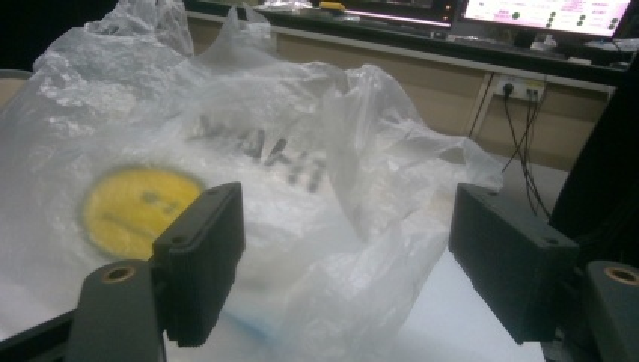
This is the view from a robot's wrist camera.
<question>Compute the depth of pixel 590,216 in camera coordinates. (Unit: cm) Tell me briefly.</question>
<answer>109 centimetres, roughly.</answer>
<question>Is pixel 470,107 further away from the camera than pixel 593,177?</question>
<answer>yes</answer>
<question>Work out how far pixel 559,134 is from the camera's viewpoint. (Unit: cm) Tell me briefly.</question>
<answer>About 136 centimetres.</answer>
<question>Figure out whether pixel 606,119 or pixel 543,124 is nearer the camera. Tell me briefly.</question>
<answer>pixel 606,119</answer>
<question>What distance separates pixel 549,116 from the camera? (Unit: cm) Tell me briefly.</question>
<answer>Approximately 135 centimetres.</answer>
<question>Between pixel 593,177 and pixel 590,216, what's the distance? (Unit: cm) Tell me briefly.</question>
<answer>14 centimetres</answer>
<question>How far is it from pixel 470,107 over to pixel 606,119? (Unit: cm) Tell me briefly.</question>
<answer>~56 centimetres</answer>
<question>Using depth, how far is pixel 543,124 from pixel 559,134? (Unit: cm) Tell me briefly.</question>
<answer>Close to 8 centimetres.</answer>
